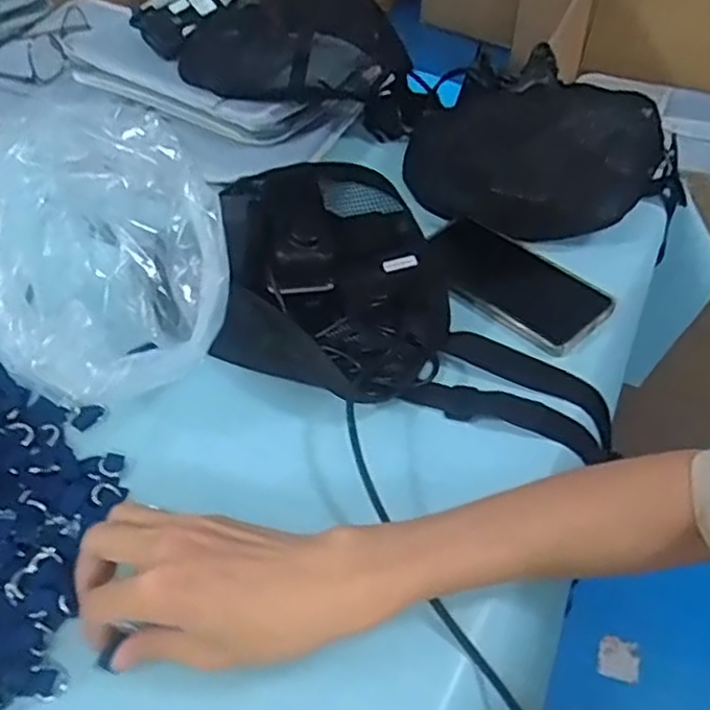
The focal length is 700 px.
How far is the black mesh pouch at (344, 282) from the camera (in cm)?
53.2
